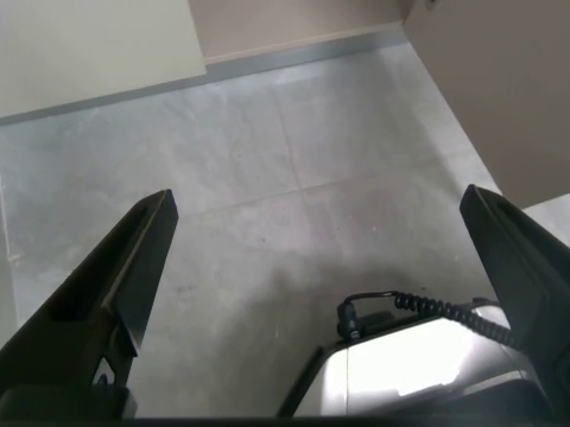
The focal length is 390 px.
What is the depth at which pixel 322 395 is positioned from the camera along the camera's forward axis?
18.01 inches

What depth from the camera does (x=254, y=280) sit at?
71.5 centimetres

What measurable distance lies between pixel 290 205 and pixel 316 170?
0.089m

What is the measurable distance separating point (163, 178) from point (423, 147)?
520mm

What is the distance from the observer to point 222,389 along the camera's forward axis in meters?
0.672

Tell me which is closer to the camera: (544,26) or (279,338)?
(544,26)

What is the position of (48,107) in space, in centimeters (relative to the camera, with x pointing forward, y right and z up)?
(65.5, -39.7, 17.8)

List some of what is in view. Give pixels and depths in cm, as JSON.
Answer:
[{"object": "grey tiled floor", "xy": [268, 178], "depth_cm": 75.6}]

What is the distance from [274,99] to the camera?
77.7 centimetres

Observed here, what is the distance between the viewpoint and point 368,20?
0.659m

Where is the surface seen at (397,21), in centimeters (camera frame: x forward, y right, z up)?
(66.9, 19.6, 33.3)

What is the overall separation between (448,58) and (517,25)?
5.77 inches

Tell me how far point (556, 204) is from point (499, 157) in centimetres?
26.2

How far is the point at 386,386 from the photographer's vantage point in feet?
1.506

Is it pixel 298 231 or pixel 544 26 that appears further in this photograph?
pixel 298 231

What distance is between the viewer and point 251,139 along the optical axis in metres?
0.766

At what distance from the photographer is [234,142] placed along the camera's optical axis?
763 mm
